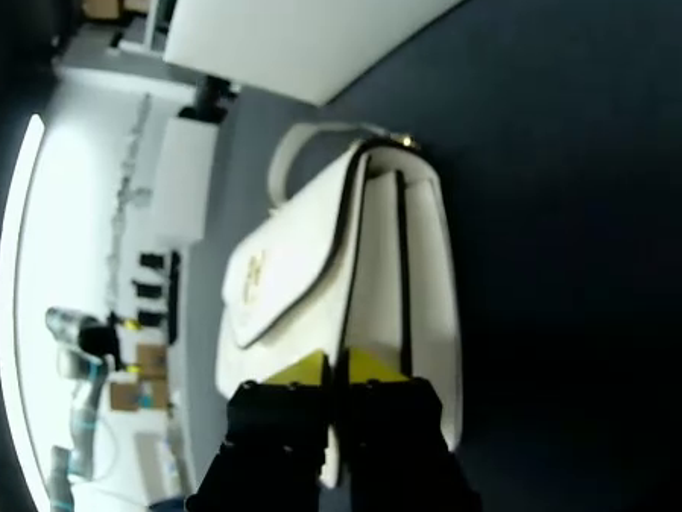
Question: which one is more distant the spot at pixel column 76, row 211 or the spot at pixel column 533, row 47
Answer: I'd go with the spot at pixel column 76, row 211.

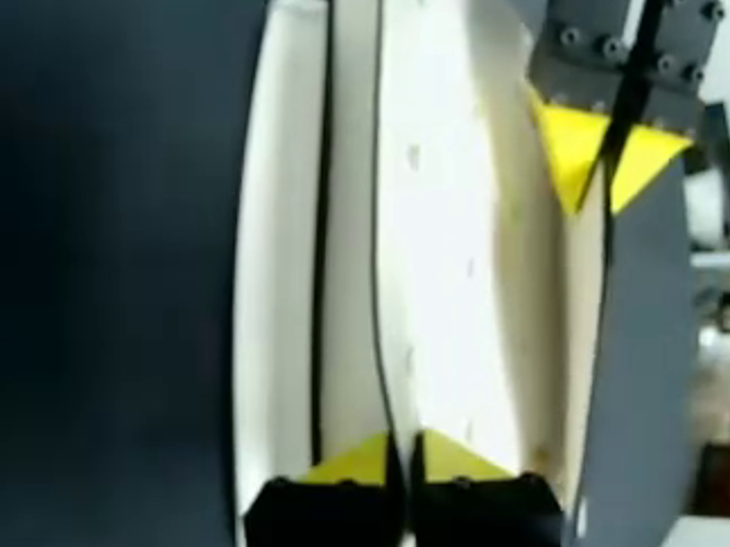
Question: which one is more distant the spot at pixel column 317, row 376 or the spot at pixel column 358, row 466
Answer: I'd go with the spot at pixel column 317, row 376.

